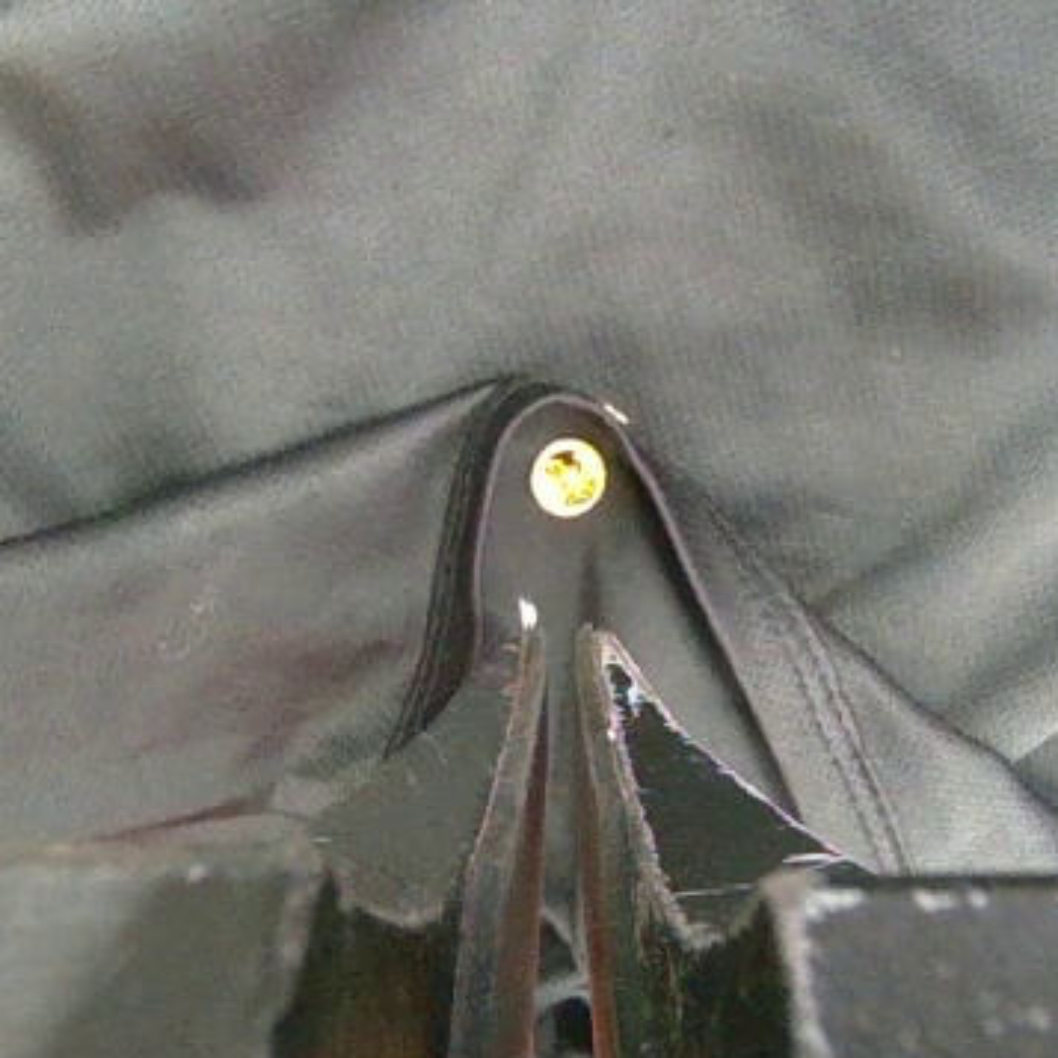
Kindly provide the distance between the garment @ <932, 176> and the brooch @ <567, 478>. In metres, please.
0.067 m
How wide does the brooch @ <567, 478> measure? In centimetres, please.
1.1 cm
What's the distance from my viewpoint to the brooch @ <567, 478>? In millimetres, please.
165 mm
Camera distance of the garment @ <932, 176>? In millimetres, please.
165 mm
